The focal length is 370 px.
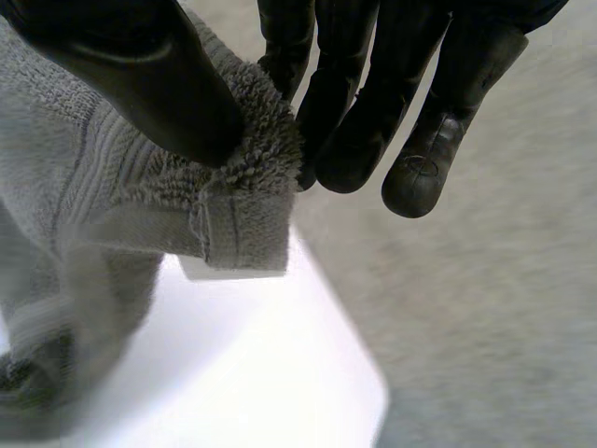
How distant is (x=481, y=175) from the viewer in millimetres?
611

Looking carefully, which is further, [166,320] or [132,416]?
[166,320]

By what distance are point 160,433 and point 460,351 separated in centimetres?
54.5

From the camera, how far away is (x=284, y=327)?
0.58 meters

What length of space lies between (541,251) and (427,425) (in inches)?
16.00

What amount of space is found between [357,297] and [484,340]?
0.24m

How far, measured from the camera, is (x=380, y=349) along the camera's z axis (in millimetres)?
745

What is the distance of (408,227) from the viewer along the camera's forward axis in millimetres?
680

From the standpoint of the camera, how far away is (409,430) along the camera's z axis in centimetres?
74.7

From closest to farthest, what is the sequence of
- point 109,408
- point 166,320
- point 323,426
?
point 109,408 → point 166,320 → point 323,426

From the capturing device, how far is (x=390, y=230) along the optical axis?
696 millimetres

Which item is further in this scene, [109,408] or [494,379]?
[494,379]

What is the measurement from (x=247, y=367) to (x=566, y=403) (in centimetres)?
54.9

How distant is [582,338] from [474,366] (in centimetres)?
17.6

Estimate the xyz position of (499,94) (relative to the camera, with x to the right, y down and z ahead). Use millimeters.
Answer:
(325, -201, 580)

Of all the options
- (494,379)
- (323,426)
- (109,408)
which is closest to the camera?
(109,408)

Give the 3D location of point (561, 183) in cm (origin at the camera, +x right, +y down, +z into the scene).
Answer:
(41.2, -5.8, 56.4)

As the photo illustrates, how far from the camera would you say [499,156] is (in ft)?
1.95

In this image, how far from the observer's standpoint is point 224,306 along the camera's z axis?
0.50 meters

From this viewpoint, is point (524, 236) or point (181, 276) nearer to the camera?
point (181, 276)

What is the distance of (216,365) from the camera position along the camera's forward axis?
0.44 m

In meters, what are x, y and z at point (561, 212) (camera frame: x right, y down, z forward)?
(0.417, -0.013, 0.571)

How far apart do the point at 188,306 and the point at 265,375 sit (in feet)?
0.47
